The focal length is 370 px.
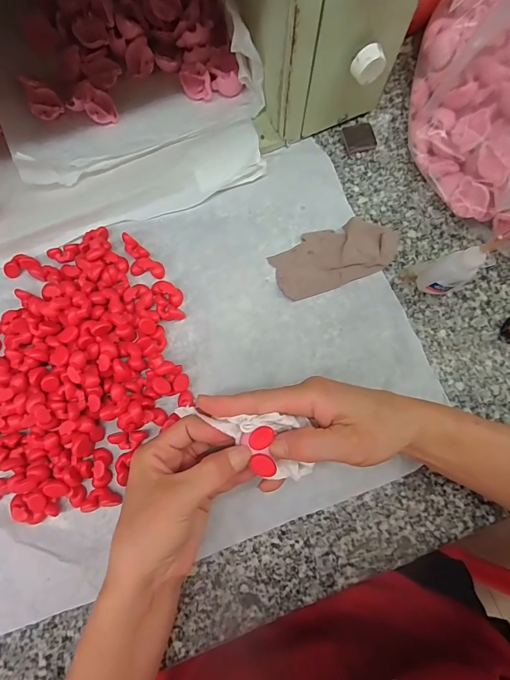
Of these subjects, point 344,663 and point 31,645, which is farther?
point 344,663

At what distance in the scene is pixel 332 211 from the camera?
35.7cm

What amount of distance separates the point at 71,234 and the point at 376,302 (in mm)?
299

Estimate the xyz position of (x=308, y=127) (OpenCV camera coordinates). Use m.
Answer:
(0.052, -0.208, 0.365)

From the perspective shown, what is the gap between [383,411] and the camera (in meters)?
0.236

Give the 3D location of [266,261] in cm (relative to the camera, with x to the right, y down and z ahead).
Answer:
(1.0, -7.4, 34.8)

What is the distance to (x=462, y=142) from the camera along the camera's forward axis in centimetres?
34.1

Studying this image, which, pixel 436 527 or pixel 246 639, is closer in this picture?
pixel 436 527

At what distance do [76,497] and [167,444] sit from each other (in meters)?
0.109

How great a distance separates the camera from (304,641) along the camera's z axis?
33.4 cm

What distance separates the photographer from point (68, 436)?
0.283 m

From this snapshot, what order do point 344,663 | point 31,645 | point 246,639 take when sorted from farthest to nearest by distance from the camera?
point 246,639
point 344,663
point 31,645

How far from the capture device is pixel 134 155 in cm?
34.4

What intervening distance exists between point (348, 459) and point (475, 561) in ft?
2.412

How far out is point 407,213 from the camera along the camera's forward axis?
1.191 ft

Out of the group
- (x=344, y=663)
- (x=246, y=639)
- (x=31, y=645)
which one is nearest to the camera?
(x=31, y=645)

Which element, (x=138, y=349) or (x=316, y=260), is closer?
(x=138, y=349)

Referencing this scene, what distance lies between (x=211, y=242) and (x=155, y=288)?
0.232 ft

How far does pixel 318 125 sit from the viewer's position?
36.9 centimetres

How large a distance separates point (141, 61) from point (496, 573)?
0.964m

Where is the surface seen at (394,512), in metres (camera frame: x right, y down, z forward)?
(0.112, 0.140, 0.300)

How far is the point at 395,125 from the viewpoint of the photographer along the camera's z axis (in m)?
0.387

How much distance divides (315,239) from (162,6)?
268mm
